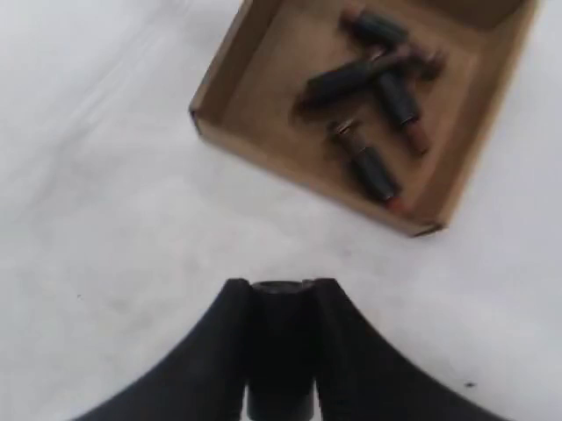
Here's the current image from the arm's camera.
From the lens, the surface at [142, 89] is about 272 mm away.
The distance between the lens and the surface at [544, 209] is 272 mm.
Seen from the camera, the white desk near [105, 175] lies at a depth of 259 mm.
The surface at [423, 309] has a depth from the camera of 254 mm.
